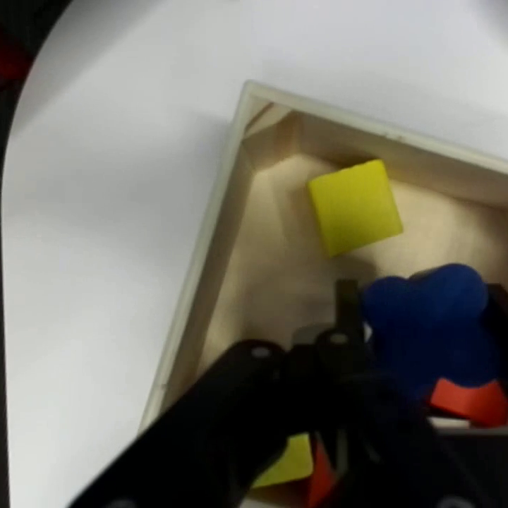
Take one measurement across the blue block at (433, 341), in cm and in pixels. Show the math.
True size ~ 3.0 cm
Edges: (419, 274), (441, 378)
Size in pixels = sqrt((441 - 419)**2 + (378 - 274)**2) = 106 px
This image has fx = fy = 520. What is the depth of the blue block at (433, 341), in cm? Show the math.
Depth = focal length * true size / size in pixels = 520 * 3.0 / 106 = 14.7 cm
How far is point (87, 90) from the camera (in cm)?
22.2
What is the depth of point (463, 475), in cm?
7.5
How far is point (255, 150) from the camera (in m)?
0.184
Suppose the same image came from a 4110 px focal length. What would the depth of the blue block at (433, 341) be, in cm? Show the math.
Depth = focal length * true size / size in pixels = 4110 * 3.0 / 106 = 116.3 cm
